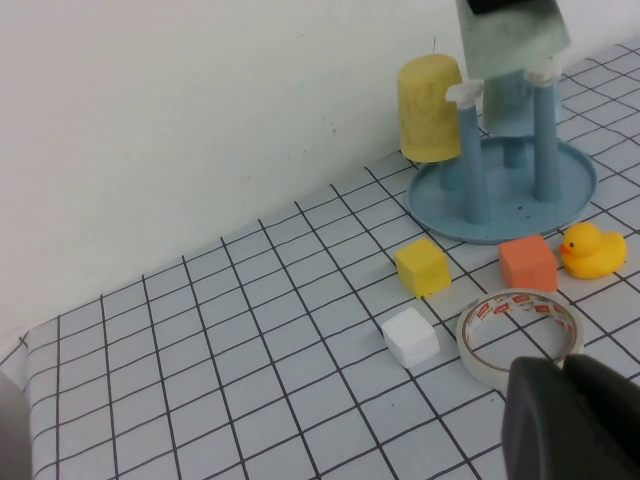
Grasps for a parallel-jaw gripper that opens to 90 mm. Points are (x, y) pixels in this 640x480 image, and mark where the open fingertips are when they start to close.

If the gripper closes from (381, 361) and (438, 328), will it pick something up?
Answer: Yes

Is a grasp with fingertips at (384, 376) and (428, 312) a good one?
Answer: Yes

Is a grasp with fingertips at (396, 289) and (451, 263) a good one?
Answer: Yes

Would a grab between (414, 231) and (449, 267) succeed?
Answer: No

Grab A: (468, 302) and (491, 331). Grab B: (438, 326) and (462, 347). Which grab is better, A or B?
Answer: A

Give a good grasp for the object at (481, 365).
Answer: [[442, 328], [491, 334]]

